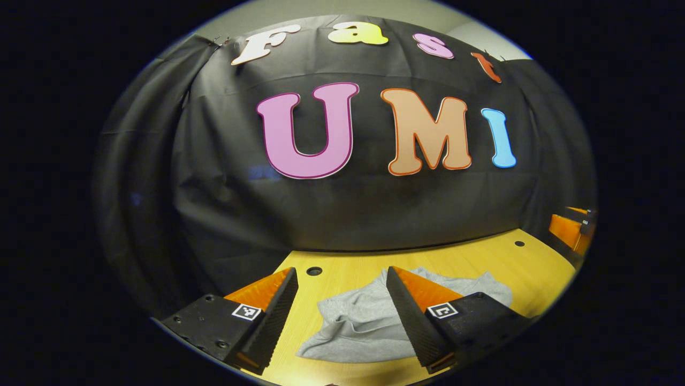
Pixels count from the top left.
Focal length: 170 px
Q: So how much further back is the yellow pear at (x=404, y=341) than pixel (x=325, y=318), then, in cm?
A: Yellow pear not visible.
